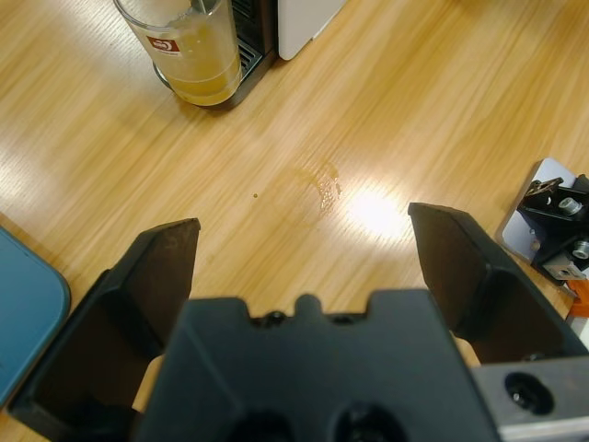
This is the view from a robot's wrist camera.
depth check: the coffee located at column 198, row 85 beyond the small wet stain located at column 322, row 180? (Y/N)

N.

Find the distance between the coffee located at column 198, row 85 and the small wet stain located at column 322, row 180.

132mm.

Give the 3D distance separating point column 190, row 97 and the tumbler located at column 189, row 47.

59mm.

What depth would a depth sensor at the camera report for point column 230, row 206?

259mm.

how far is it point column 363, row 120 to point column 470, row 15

189mm.

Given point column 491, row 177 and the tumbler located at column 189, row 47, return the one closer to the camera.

The tumbler located at column 189, row 47.

